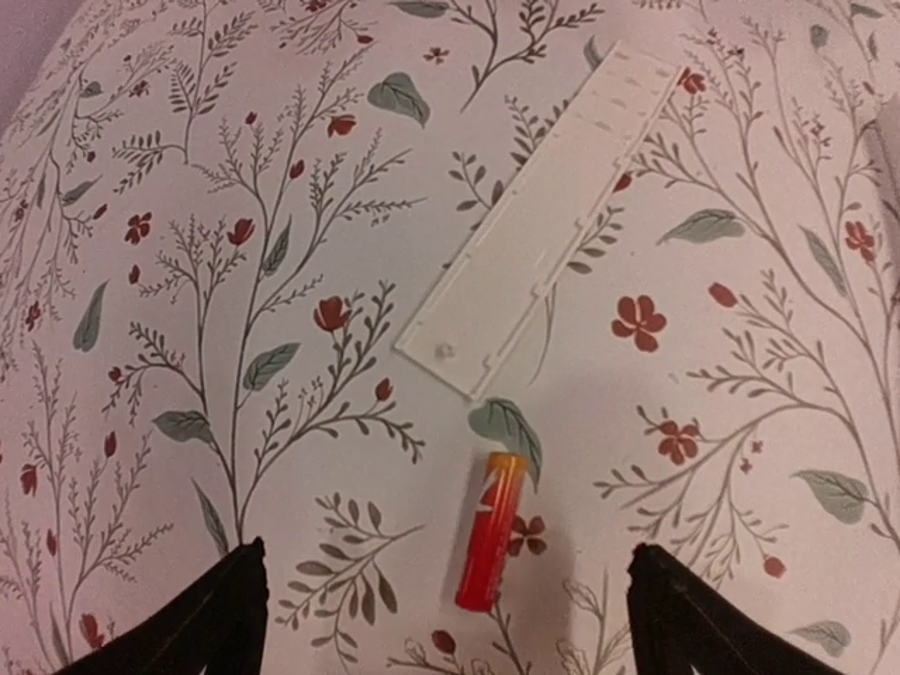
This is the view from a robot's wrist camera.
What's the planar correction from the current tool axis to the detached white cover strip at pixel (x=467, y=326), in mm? Right 5 mm, up 29 mm.
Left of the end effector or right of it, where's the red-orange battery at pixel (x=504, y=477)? Right.
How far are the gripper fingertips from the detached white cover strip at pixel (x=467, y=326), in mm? 70 mm.
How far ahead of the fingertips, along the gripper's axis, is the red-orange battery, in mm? 31 mm.
